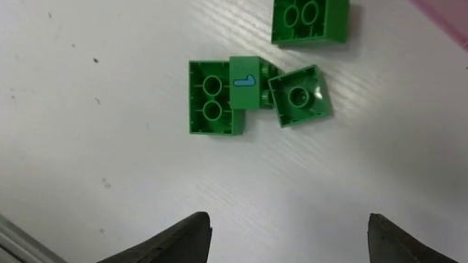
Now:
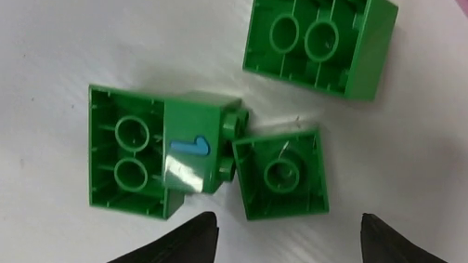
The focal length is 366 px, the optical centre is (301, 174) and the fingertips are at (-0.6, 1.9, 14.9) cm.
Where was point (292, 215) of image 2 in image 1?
[307, 118]
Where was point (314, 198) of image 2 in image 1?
[318, 106]
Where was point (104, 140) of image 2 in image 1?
[197, 94]
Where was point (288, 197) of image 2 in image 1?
[304, 107]
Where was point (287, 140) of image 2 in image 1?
[299, 74]
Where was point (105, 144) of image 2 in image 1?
[197, 96]
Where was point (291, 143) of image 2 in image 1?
[301, 76]
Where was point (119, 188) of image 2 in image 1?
[206, 120]
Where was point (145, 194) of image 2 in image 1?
[220, 121]
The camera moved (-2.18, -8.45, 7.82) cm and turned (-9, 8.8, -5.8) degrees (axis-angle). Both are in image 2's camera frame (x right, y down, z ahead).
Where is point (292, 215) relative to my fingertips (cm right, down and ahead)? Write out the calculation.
Match in image 1: (307, 118)
Lens distortion: small
With the camera's turn undone = (307, 118) rotated by (9, -8.8, 5.8) degrees = (259, 54)
Parallax in y = 54 - 215 = -161 px
Pixels from centre = 54 - 174 = -120 px
Depth = (focal length * move down - pixels from centre * move ahead) / parallax = (366 * (-8.45) - (-120) * 7.82) / (-161) = (-3092.7 - (-938.4)) / (-161) = -2154.3 / (-161) = 13.4 cm
Right of the camera = (x - centre x) * depth / focal length = (292 - 301) * 13.4 / 366 = -0.3 cm
Down from the camera = (y - centre y) * depth / focal length = (215 - 174) * 13.4 / 366 = 1.5 cm
Offset = (right, down, depth) - fingertips = (-0.3, 1.5, 13.4) - (-0.6, 1.9, 14.9) = (0.3, -0.4, -1.5) cm
Between the fingers? maybe
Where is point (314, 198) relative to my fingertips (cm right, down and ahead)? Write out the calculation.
Match in image 1: (318, 106)
Lens distortion: small
With the camera's turn undone = (318, 106) rotated by (9, -8.8, 5.8) degrees = (271, 43)
Parallax in y = 43 - 198 = -155 px
Pixels from centre = 43 - 174 = -131 px
Depth = (focal length * move down - pixels from centre * move ahead) / parallax = (366 * (-8.45) - (-131) * 7.82) / (-155) = (-3092.7 - (-1024.42)) / (-155) = -2068.28 / (-155) = 13.3 cm
Right of the camera = (x - centre x) * depth / focal length = (314 - 301) * 13.3 / 366 = 0.5 cm
Down from the camera = (y - centre y) * depth / focal length = (198 - 174) * 13.3 / 366 = 0.9 cm
Offset = (right, down, depth) - fingertips = (0.5, 0.9, 13.3) - (-0.6, 1.9, 14.9) = (1.1, -1.0, -1.6) cm
Between the fingers? no
